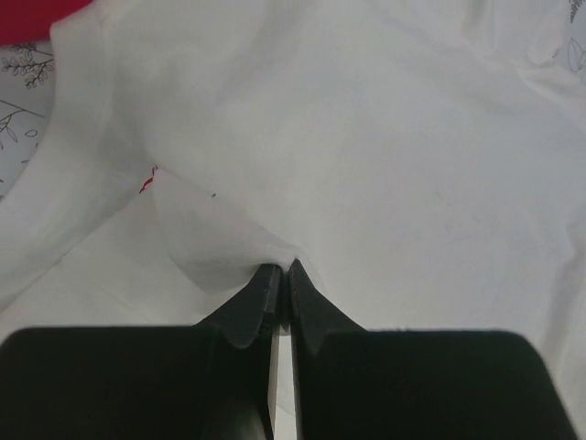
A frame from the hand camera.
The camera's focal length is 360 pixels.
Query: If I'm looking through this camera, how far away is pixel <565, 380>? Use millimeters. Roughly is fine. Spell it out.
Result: Three hundred seventy-one millimetres.
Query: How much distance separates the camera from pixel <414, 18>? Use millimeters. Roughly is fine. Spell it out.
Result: Two hundred forty millimetres.
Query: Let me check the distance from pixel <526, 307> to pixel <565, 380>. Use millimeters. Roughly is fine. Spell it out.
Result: One hundred sixteen millimetres.
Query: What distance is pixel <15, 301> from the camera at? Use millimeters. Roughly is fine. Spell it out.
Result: Two hundred twenty-three millimetres.
